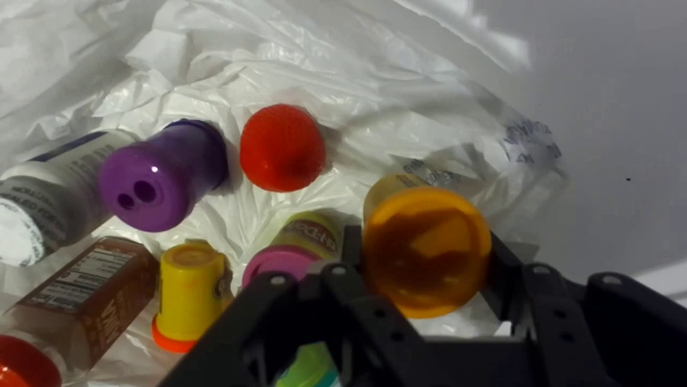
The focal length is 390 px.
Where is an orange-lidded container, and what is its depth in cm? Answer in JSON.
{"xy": [426, 252], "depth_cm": 14.3}
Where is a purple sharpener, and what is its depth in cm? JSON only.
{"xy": [161, 177], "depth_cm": 18.2}
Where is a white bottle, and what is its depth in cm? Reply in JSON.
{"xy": [54, 194], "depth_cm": 18.2}
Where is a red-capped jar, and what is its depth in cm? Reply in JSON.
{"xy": [86, 307], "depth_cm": 22.1}
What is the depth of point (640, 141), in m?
0.199
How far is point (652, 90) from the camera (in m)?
0.188
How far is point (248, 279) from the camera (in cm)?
19.9
